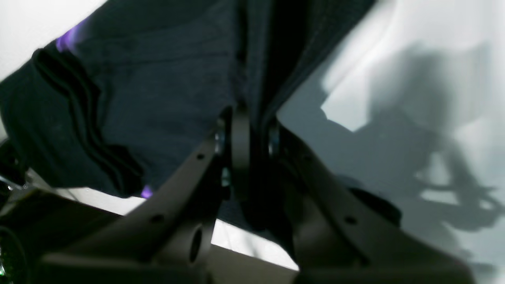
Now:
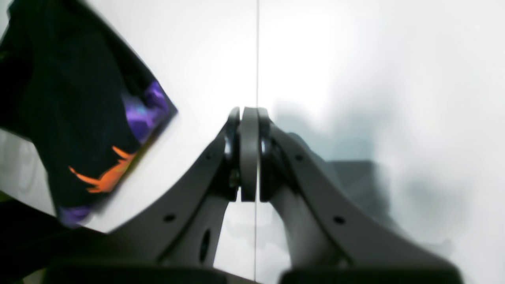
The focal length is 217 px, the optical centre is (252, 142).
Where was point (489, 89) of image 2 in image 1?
[426, 66]
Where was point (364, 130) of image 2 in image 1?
[291, 125]
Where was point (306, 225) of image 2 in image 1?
on the gripper
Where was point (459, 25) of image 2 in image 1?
out of view
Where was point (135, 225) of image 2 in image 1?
on the gripper
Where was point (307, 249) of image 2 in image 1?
on the gripper
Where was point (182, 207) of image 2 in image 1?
on the gripper
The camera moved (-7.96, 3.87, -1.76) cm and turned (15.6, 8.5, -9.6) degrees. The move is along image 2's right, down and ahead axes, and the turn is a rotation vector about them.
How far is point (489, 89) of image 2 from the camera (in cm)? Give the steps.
Same point in image 1: (426, 66)
Lens distortion: too large to triangulate
Depth by eye ≈ 13.0 cm
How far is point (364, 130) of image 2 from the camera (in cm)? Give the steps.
Same point in image 1: (291, 125)
Lens distortion: small
Corrected for the turn = (291, 125) rotated by (-15.6, -8.5, 9.6) degrees = (256, 188)
Parallax in x = 256 − 364 = -108 px
Pixels from centre = 256 − 252 = 4 px
Depth = (focal length × move right − pixels from centre × move ahead) / parallax = (217 × (-7.96) − 4 × (-1.76)) / (-108) = (-1727.32 − (-7.04)) / (-108) = -1720.28 / (-108) = 15.9 cm
